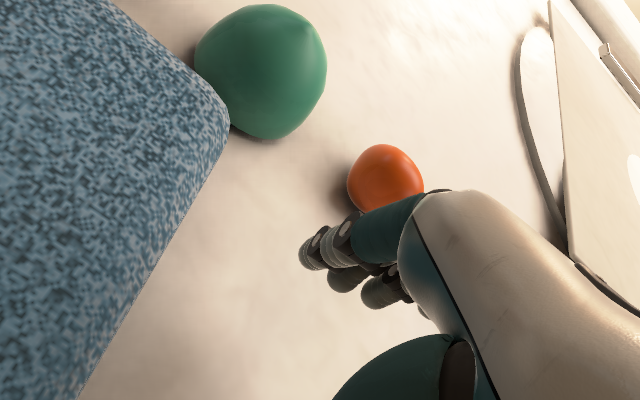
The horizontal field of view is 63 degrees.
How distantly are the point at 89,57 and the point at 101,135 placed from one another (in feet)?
0.108

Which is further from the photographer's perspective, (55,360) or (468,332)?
(55,360)

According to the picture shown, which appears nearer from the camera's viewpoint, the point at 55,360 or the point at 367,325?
the point at 55,360

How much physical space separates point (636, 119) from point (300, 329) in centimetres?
89.9

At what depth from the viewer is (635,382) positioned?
70 mm

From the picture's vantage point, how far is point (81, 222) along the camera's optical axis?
0.549 feet

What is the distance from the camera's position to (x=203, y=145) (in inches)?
8.57

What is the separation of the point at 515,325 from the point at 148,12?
11.31 inches

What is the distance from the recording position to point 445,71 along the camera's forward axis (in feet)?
1.797

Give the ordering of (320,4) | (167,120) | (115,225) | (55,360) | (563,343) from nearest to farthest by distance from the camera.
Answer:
(563,343) → (55,360) → (115,225) → (167,120) → (320,4)

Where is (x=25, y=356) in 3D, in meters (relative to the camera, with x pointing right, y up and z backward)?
(-0.080, -0.043, -0.143)

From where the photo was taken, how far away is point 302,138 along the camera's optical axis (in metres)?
0.352

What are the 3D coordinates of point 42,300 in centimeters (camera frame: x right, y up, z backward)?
(-8.0, -2.9, -15.1)

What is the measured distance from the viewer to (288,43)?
0.942 feet

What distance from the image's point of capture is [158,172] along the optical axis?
0.195 metres

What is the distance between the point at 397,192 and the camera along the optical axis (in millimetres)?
331

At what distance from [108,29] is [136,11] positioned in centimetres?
10.6

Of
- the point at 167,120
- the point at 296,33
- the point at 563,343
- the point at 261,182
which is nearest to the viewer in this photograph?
the point at 563,343

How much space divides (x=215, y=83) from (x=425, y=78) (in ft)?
0.898

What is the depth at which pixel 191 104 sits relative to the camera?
0.218 metres

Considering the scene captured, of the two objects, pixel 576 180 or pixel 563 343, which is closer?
pixel 563 343

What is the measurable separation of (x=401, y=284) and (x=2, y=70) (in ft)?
0.531

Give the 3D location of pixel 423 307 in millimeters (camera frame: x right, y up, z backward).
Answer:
(24, -25, -122)
